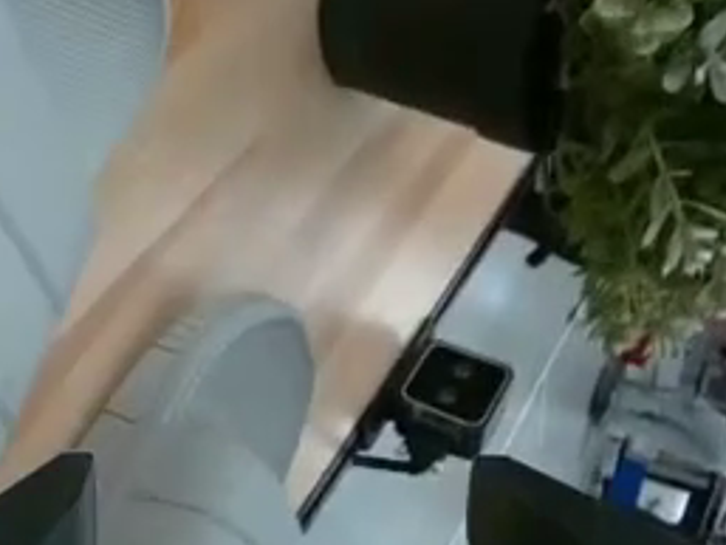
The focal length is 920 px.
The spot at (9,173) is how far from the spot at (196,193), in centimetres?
~14.6 cm.

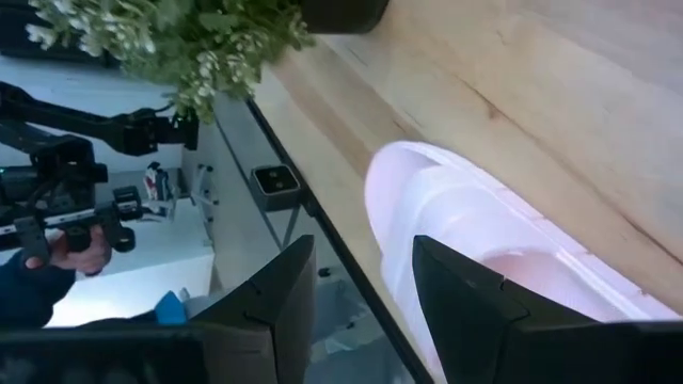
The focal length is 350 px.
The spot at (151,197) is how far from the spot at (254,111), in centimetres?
~347.4 cm.

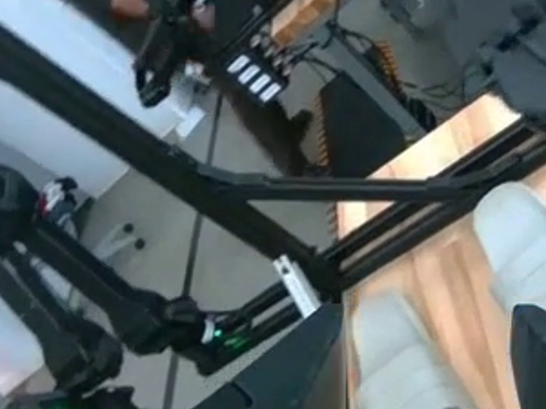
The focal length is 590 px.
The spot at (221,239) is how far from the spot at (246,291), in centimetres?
~54.2 cm.

